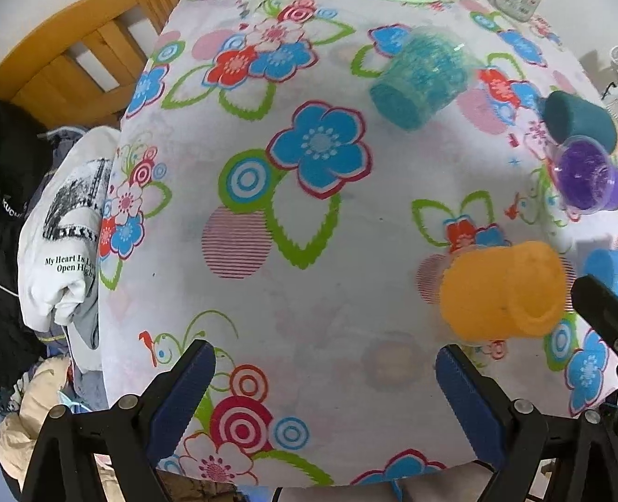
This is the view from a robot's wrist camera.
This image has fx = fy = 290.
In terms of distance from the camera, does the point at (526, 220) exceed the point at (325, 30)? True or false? False
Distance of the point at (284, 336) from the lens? Roughly 198 mm from the viewpoint.
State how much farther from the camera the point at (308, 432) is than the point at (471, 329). My estimate is 25 mm.
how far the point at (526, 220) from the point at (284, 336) Close to 230 mm.
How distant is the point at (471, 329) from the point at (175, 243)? Close to 230 mm.
